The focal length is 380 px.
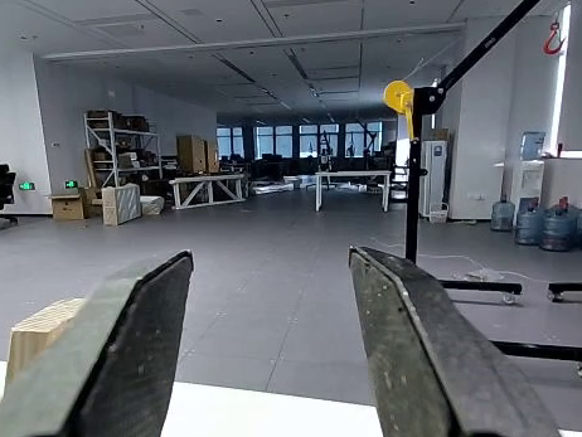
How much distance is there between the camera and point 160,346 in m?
0.07

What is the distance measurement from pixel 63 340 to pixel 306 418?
1.447ft

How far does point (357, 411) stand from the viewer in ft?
1.50

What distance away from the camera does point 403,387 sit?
0.223ft

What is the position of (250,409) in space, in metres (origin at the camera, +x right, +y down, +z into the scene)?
(-0.050, 0.233, 0.452)

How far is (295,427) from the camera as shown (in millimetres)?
423

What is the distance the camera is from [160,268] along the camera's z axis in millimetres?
78

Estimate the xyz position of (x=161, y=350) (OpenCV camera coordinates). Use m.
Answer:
(-0.027, 0.027, 0.076)

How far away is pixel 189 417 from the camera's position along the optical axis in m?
0.44

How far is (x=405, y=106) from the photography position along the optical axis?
2.04m

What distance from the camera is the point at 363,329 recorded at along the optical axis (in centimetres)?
9.2

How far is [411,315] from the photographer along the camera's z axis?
0.07 meters

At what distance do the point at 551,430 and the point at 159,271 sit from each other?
0.07 meters

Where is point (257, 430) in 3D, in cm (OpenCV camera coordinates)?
(-3.8, 23.9, 42.0)

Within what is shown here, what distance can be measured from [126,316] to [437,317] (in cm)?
5.3
